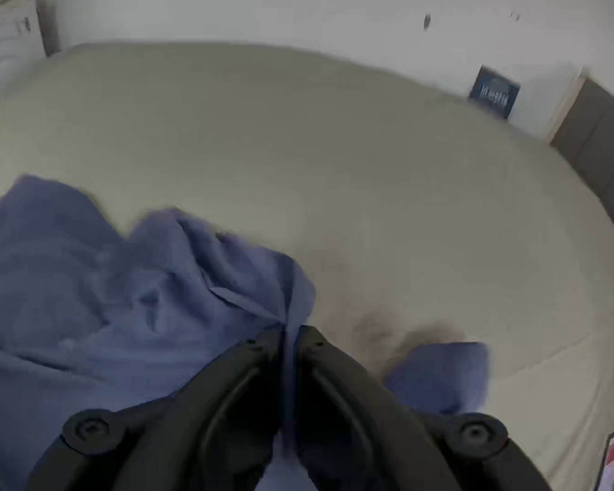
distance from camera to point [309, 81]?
about 47.3 cm

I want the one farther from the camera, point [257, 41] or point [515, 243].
point [257, 41]

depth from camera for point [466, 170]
about 36.6 cm

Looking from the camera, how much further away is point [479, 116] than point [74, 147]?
about 32.1 cm

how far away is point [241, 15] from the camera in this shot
about 57.5 cm

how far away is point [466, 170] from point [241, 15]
about 78.1 cm

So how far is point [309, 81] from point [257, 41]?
about 38.1 cm

